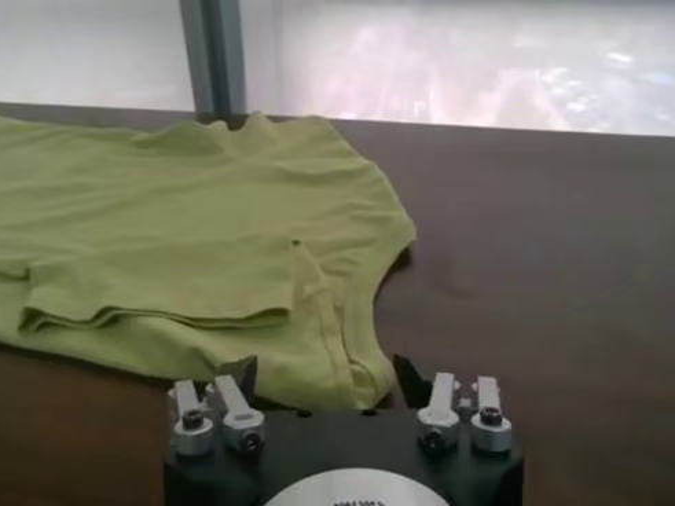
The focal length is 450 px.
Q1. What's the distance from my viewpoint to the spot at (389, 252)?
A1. 0.33 metres

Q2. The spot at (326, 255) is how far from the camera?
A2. 0.33 metres

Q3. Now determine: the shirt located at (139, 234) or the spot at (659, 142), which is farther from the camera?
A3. the spot at (659, 142)

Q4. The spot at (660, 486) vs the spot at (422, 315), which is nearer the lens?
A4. the spot at (660, 486)

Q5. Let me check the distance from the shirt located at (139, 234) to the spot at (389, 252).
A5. 0.19 metres

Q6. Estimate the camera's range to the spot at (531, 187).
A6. 0.43 metres

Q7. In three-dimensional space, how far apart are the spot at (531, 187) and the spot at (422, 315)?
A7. 0.21 metres

